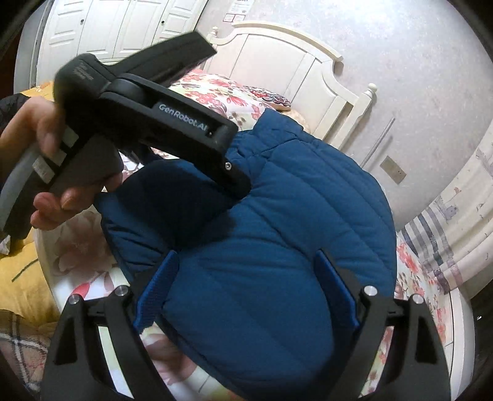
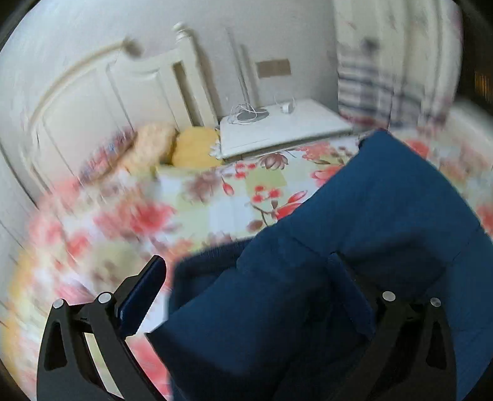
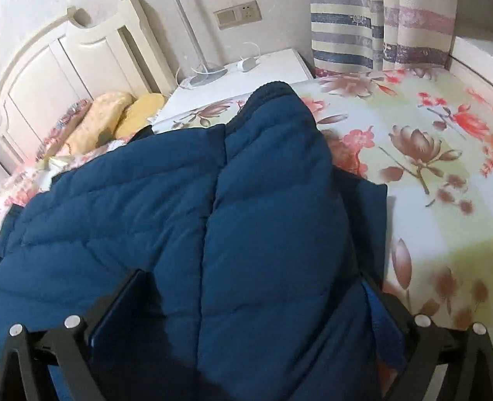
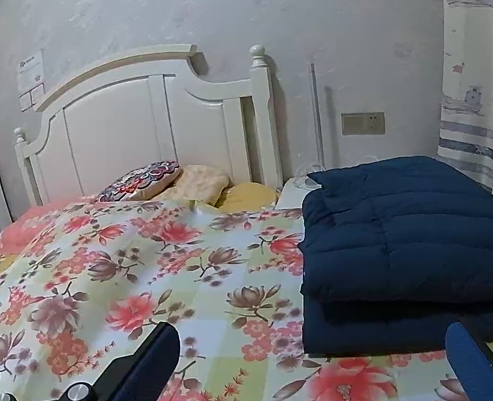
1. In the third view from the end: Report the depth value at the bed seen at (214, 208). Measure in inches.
It's roughly 10.8 inches from the lens.
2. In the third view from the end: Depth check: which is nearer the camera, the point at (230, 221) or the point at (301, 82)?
The point at (230, 221) is closer to the camera.
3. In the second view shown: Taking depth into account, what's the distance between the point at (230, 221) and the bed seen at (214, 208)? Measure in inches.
Approximately 1.5 inches.
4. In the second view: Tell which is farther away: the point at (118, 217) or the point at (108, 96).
The point at (108, 96) is farther.
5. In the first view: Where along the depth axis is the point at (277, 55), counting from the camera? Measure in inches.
Somewhere near 41.6 inches.
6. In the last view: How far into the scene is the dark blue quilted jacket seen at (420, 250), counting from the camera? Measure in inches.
Close to 9.1 inches.
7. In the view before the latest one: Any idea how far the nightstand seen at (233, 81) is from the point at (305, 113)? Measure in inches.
Best guess: 27.3 inches.
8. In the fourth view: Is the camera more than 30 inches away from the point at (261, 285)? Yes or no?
No.
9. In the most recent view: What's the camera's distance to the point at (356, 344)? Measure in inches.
Estimated at 9.8 inches.
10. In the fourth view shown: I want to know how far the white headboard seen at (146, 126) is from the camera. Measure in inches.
Roughly 54.0 inches.
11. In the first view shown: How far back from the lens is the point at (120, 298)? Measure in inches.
I'd estimate 2.4 inches.
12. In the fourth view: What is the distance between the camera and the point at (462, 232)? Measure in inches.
The depth is 9.3 inches.
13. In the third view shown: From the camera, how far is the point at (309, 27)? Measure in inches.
I'd say 29.8 inches.
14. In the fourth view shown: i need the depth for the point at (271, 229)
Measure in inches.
Close to 21.7 inches.
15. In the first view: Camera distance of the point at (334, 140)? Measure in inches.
It's roughly 41.8 inches from the lens.
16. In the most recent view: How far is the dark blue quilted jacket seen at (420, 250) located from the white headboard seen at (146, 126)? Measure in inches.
About 52.9 inches, straight-line.
